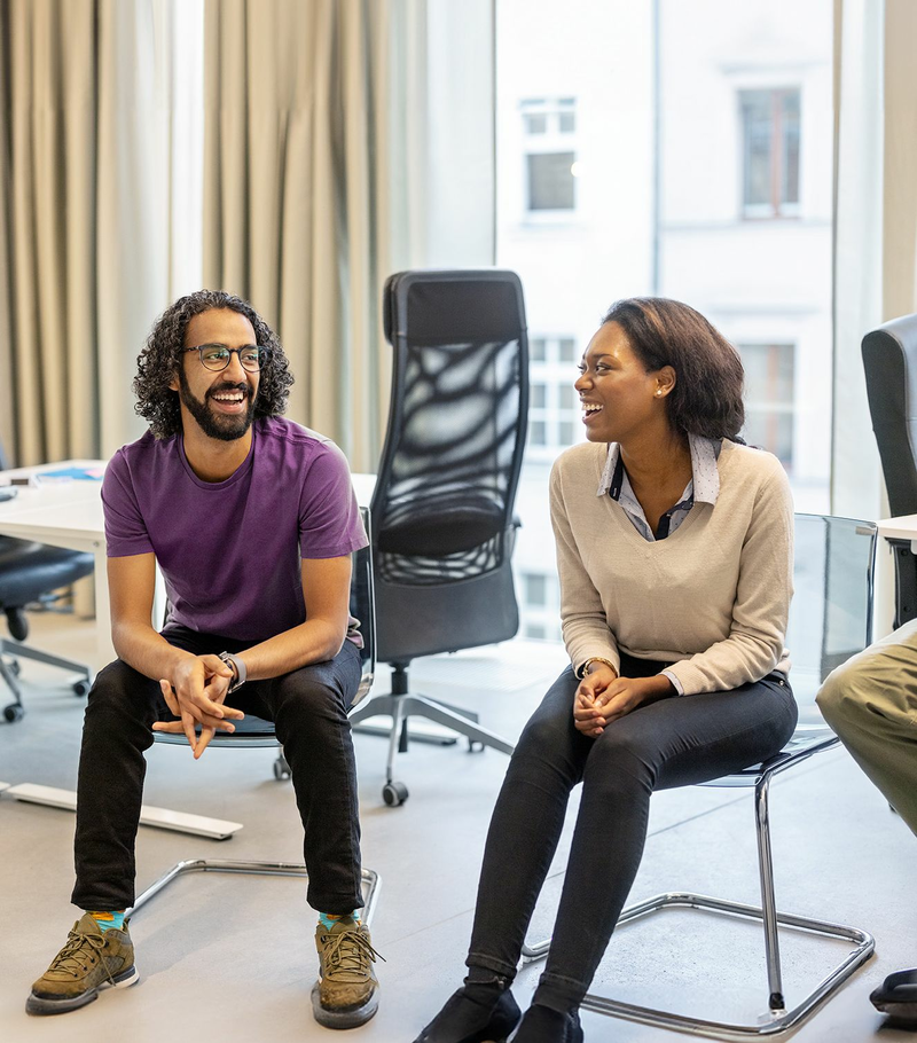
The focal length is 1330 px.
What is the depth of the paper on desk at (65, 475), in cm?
336.3
